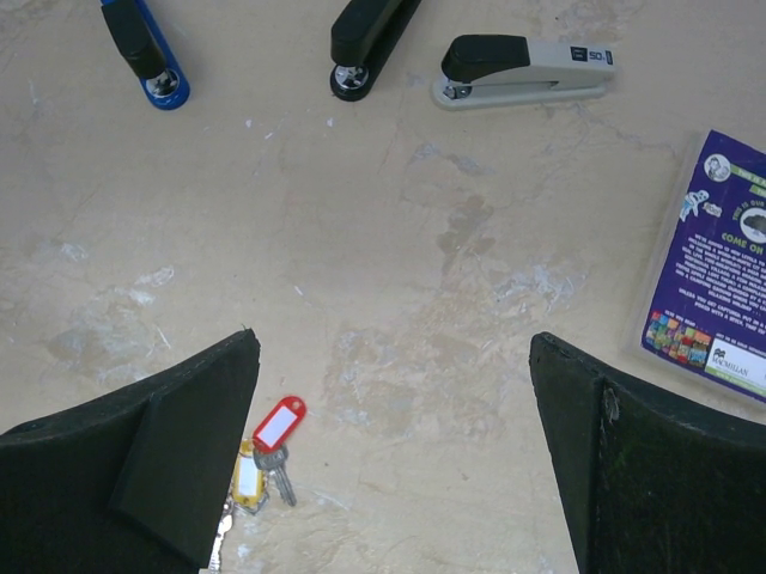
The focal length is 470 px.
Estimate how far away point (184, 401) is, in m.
0.10
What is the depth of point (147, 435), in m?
0.09
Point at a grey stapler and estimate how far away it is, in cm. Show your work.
Location: (491, 71)
Endpoints: (523, 37), (523, 103)
Span in pixels = 103 - 37 = 66 px
Real span: about 5.6 cm
Depth = focal length * real span / span in pixels = 470 * 5.6 / 66 = 39.9 cm
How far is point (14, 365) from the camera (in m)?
0.37
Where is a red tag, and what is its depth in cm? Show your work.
Location: (289, 413)
Endpoints: (257, 450), (300, 399)
Span in pixels = sqrt((300 - 257)^2 + (450 - 399)^2) = 67 px
Real span: about 4.9 cm
Depth = focal length * real span / span in pixels = 470 * 4.9 / 67 = 34.4 cm
